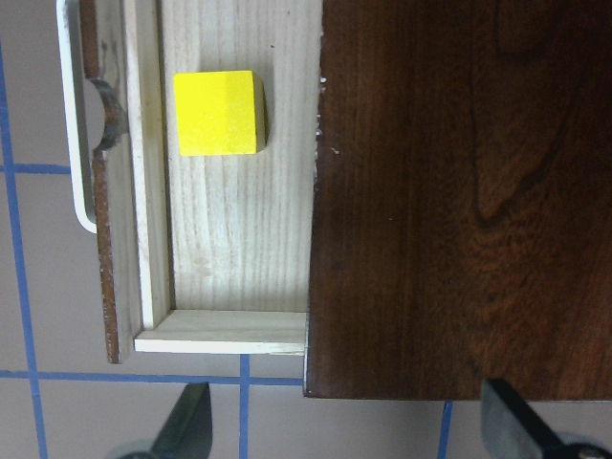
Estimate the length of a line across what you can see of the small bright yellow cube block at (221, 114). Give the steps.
Physical size ≈ 5.1 cm
Edges: (219, 70), (223, 155)
Apparent size = √((223 - 219)² + (155 - 70)²) = 85 px
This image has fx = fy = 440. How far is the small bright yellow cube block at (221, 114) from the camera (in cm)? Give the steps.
Distance = focal length · physical size / apparent size = 440 · 5.1 / 85 = 26.4 cm
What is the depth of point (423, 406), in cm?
52.5
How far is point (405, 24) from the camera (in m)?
0.227
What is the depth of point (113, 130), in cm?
27.4
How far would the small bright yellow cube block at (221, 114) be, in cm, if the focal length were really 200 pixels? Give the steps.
Distance = focal length · physical size / apparent size = 200 · 5.1 / 85 = 12.0 cm
